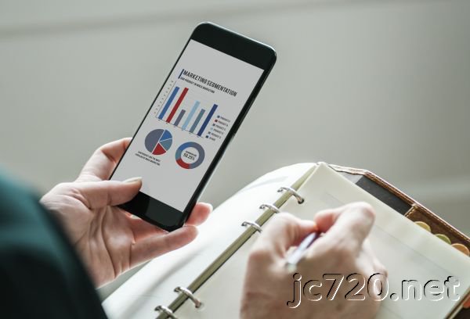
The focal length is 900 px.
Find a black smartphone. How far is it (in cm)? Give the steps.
Location: (192, 123)
Edge pixels: (142, 218), (240, 35)
Apparent size = sqrt((240 - 142)**2 + (218 - 35)**2) = 208 px
Actual size ~ 16.0 cm
Distance = focal length * actual size / apparent size = 900 * 16.0 / 208 = 69.2 cm
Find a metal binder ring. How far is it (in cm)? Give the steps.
Location: (189, 295)
Edge pixels: (176, 287), (201, 305)
Apparent size = sqrt((201 - 176)**2 + (305 - 287)**2) = 31 px
Actual size ~ 2.0 cm
Distance = focal length * actual size / apparent size = 900 * 2.0 / 31 = 58.1 cm
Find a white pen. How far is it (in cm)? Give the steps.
Location: (300, 251)
Edge pixels: (287, 270), (316, 231)
Apparent size = sqrt((316 - 287)**2 + (270 - 231)**2) = 49 px
Actual size ~ 2.9 cm
Distance = focal length * actual size / apparent size = 900 * 2.9 / 49 = 53.3 cm
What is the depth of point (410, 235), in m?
0.599
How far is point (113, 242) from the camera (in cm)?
68.4
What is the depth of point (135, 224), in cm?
70.4
